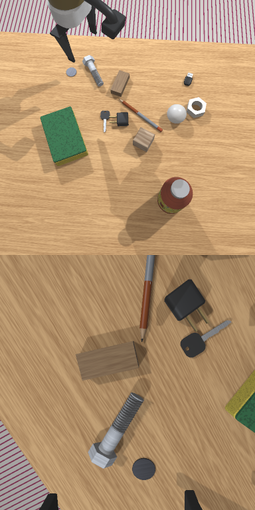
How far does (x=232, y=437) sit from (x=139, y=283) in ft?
0.606

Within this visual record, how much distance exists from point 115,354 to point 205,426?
12.1 cm

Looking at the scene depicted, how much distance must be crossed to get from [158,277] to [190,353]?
8.0 centimetres

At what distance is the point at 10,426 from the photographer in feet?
0.906

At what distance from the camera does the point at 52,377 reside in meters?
0.263

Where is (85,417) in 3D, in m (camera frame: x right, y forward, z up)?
(-0.045, 0.269, -0.037)

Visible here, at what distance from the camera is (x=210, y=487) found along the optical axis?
0.897 ft

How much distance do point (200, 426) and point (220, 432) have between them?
0.89 inches

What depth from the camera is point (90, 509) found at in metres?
0.288

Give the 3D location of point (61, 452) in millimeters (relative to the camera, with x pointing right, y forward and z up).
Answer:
(-73, 278, -77)

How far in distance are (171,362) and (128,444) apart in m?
0.100

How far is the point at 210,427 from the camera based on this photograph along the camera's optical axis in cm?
26.1

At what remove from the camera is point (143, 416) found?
0.264 meters

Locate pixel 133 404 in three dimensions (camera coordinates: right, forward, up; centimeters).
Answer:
(0.6, 24.3, -2.1)

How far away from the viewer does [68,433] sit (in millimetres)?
273

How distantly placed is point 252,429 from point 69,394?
0.181 metres

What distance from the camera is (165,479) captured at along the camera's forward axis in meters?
0.275

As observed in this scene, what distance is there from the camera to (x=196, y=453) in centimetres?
26.8
